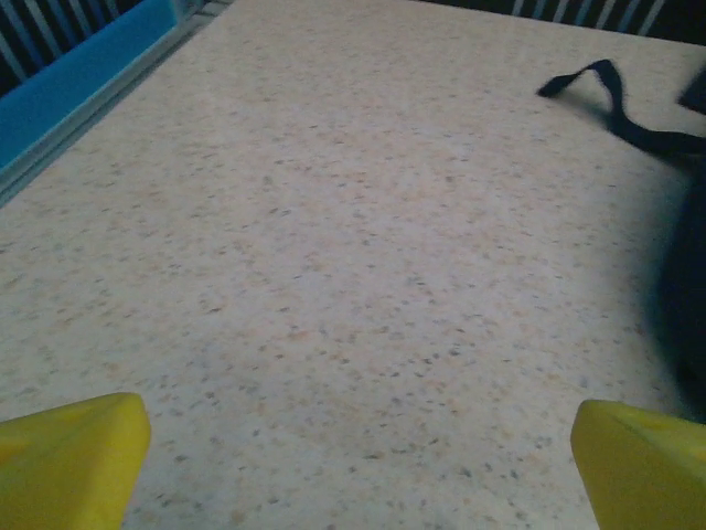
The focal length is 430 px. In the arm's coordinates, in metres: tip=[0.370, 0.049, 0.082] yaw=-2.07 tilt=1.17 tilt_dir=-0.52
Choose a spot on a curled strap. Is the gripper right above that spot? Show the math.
Curled strap: at (619, 105)
Spot straight below the gripper: (346, 493)
Error right in the image ≈ 0.173 m
Error up in the image ≈ 0.231 m
Image right, in the arm's axes = (cos(yaw), sin(yaw)) = (cos(-2.07), sin(-2.07)) = (-0.479, -0.878)
Image up, in the arm's axes = (-sin(yaw), cos(yaw)) = (0.878, -0.479)
Move = error right · image right + error up · image up = 0.173 · (-0.479, -0.878) + 0.231 · (0.878, -0.479) = (0.120, -0.263) m
New position = tip + move = (0.370, 0.049) + (0.120, -0.263) = (0.490, -0.214) m
Distance to move = √(0.120² + (-0.263)²) = 0.289 m
Lined up (within 0.02 m)? 0.289 ≥ 0.02, so no
